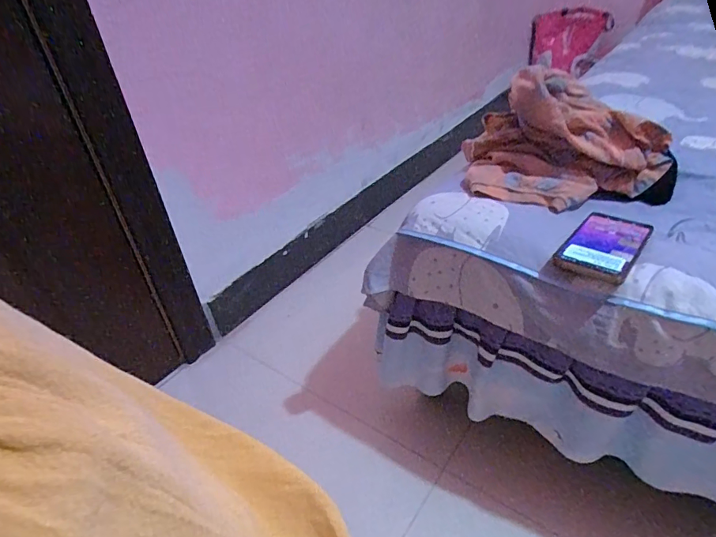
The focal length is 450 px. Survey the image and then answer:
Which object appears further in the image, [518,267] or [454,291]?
[454,291]

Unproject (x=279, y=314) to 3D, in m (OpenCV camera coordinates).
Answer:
(-0.205, 0.121, 1.173)

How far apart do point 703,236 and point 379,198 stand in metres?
0.969

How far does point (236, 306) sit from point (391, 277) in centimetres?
55.8

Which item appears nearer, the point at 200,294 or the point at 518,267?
the point at 518,267

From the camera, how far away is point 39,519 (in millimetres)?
75

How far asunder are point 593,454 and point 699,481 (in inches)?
4.66

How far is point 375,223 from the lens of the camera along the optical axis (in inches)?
56.75

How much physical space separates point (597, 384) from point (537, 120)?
38.4cm

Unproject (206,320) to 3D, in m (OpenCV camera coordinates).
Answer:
(-0.347, 0.119, 1.030)

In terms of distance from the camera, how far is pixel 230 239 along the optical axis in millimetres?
1054

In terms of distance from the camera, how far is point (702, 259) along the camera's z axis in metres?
0.522

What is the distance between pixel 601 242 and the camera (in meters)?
0.552

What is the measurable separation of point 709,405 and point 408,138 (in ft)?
4.033

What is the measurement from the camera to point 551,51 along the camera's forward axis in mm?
2127

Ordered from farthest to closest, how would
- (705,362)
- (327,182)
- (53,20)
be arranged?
(327,182)
(53,20)
(705,362)

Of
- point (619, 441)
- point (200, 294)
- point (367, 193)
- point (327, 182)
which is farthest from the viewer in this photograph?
point (367, 193)

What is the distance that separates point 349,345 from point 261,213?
0.389 meters

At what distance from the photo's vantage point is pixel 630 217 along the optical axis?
0.613 meters

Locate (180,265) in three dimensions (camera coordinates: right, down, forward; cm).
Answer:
(-36.9, -0.6, 93.5)

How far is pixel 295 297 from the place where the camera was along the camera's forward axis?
1.217 metres

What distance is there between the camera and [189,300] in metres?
0.993
